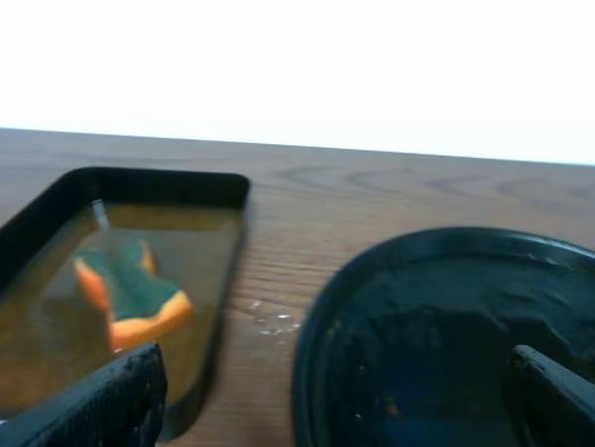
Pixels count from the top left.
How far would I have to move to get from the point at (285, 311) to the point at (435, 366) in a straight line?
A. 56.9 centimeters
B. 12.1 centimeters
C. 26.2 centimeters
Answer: B
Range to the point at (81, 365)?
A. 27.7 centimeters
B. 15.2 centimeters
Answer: A
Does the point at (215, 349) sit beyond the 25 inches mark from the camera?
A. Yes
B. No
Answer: B
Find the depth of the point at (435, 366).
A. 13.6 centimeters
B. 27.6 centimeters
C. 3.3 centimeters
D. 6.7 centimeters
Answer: B
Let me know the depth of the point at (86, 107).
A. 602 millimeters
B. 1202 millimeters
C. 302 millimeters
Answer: A
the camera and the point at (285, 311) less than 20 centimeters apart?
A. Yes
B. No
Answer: B
